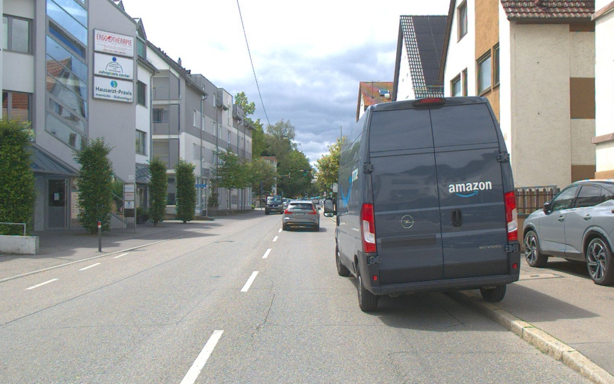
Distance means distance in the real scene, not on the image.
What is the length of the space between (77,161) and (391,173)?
23723 millimetres

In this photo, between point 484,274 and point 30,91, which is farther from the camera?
point 30,91

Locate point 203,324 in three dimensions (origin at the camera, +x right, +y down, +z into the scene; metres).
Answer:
(-1.31, 1.60, 7.56)

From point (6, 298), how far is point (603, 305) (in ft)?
30.5

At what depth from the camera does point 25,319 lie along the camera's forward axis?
824 centimetres

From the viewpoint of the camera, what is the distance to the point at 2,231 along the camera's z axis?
18439 millimetres

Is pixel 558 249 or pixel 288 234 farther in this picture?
pixel 288 234

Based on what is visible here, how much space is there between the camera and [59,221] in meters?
27.6

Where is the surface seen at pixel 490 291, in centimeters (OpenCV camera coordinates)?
(256, 132, 830)

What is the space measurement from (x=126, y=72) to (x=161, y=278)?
19.6 metres

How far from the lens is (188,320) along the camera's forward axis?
305 inches

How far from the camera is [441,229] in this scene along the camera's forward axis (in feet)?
24.5

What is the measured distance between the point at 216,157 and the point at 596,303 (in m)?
56.9

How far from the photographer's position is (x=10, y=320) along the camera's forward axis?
321 inches

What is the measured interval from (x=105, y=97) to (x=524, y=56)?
62.9 feet

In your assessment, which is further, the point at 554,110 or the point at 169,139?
the point at 169,139

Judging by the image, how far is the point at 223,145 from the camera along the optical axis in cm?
6620

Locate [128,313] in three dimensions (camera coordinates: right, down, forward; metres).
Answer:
(-2.49, 1.61, 8.32)

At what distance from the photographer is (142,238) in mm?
24857

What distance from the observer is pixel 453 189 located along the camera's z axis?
7.45 m

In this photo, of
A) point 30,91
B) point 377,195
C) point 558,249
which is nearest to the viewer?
point 377,195

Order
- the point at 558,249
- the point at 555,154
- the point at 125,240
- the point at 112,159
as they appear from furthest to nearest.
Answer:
the point at 112,159, the point at 125,240, the point at 555,154, the point at 558,249

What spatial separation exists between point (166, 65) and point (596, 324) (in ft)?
162
